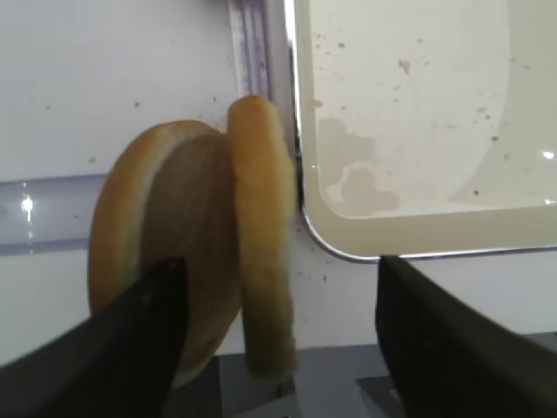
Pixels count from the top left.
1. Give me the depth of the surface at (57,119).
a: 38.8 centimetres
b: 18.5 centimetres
b
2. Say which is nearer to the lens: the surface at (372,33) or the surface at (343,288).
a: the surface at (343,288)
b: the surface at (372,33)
b
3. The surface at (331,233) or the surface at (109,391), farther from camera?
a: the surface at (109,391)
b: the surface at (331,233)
b
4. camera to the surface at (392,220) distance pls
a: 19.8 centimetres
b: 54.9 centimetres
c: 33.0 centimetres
a
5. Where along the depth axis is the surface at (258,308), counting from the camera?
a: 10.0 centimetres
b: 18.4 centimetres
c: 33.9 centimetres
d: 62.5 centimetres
a
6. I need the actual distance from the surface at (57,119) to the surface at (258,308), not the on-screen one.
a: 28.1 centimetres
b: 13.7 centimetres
b
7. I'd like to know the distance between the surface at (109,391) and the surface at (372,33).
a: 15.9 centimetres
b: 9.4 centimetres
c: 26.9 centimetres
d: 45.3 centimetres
a
